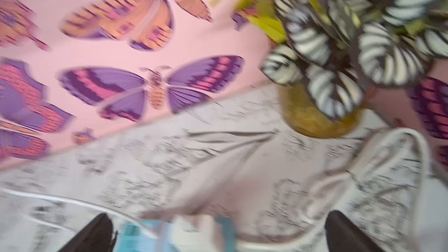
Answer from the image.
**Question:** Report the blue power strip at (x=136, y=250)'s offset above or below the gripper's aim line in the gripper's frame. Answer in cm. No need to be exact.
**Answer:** 21 down

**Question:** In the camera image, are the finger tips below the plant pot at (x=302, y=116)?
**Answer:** yes

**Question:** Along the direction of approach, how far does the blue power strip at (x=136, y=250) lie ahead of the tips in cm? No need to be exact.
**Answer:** 12

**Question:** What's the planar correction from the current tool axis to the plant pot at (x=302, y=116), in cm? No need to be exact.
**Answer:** 14 to the right / 11 down

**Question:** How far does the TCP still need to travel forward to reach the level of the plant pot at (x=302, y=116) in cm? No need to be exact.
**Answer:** 26

